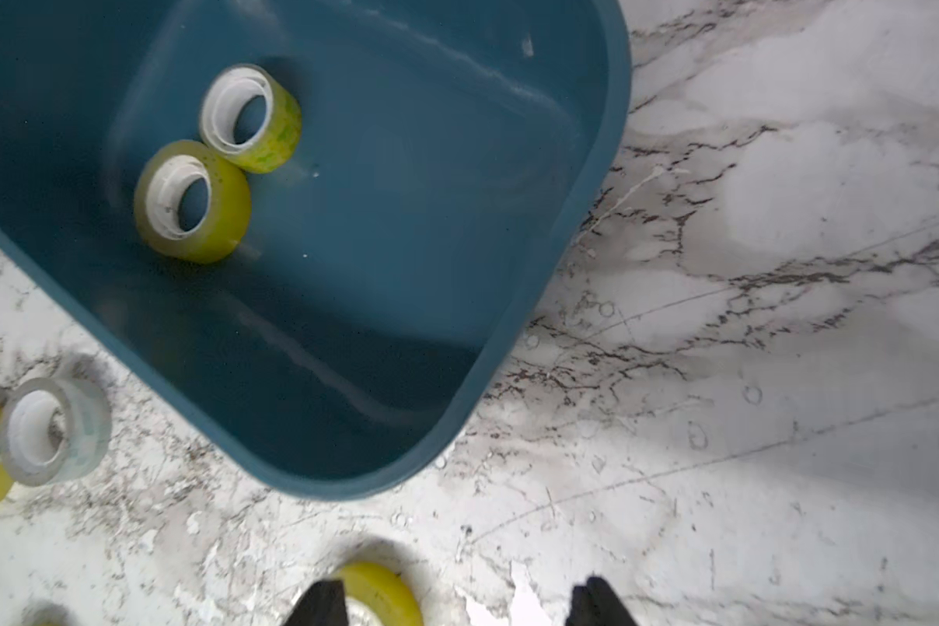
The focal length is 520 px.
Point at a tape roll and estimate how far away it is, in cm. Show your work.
Location: (188, 164)
Edges: (140, 180), (246, 227)
Size in the image = √((246 − 140)² + (227 − 180)²) = 116 px
Physical size ≈ 5.1 cm
Distance = focal length × physical size ÷ size in the image = 520 × 5.1 ÷ 116 = 22.9 cm
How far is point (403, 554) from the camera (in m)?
0.203
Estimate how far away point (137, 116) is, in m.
0.260
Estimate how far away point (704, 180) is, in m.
0.187
